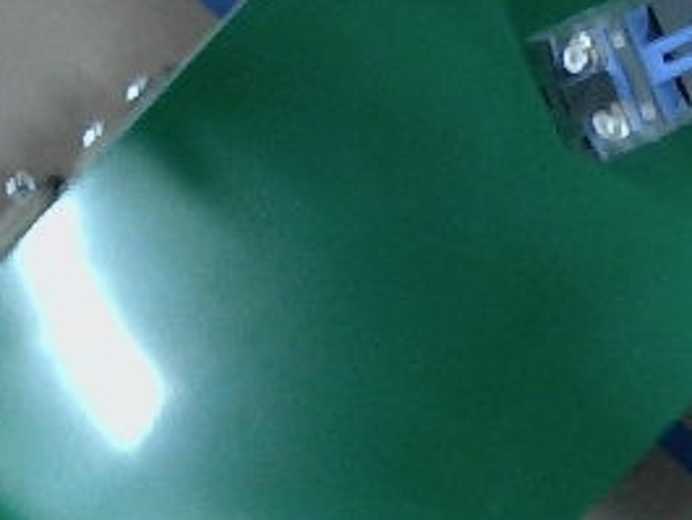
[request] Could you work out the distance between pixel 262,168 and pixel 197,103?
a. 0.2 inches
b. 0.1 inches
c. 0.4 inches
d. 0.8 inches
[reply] d
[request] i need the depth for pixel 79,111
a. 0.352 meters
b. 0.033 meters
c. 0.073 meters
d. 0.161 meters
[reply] a
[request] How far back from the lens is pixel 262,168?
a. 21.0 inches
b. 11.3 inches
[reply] b
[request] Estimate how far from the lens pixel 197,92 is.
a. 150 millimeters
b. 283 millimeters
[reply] b
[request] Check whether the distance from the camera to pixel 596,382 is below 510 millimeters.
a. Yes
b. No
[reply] a
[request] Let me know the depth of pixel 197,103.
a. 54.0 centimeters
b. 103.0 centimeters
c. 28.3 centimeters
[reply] c
